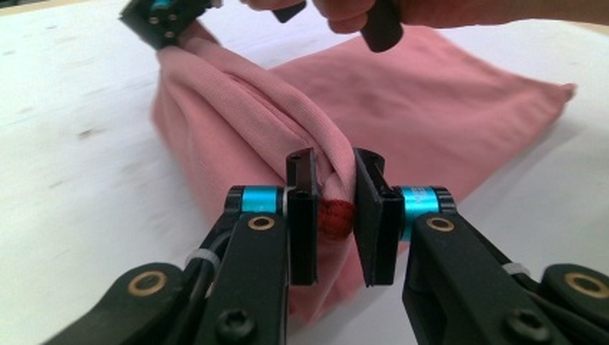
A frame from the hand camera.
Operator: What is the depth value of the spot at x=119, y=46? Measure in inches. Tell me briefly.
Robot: The estimated depth of the spot at x=119, y=46 from the camera is 11.3 in.
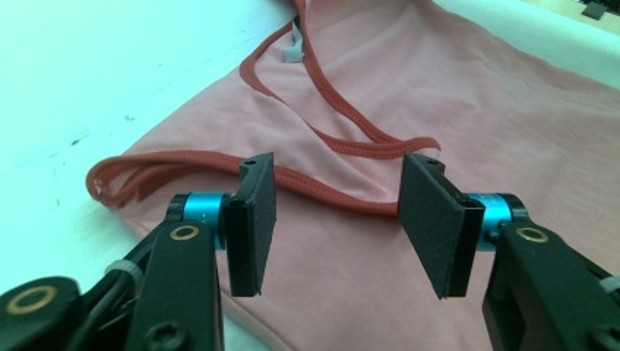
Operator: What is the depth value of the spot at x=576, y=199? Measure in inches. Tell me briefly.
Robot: The estimated depth of the spot at x=576, y=199 from the camera is 7.5 in.
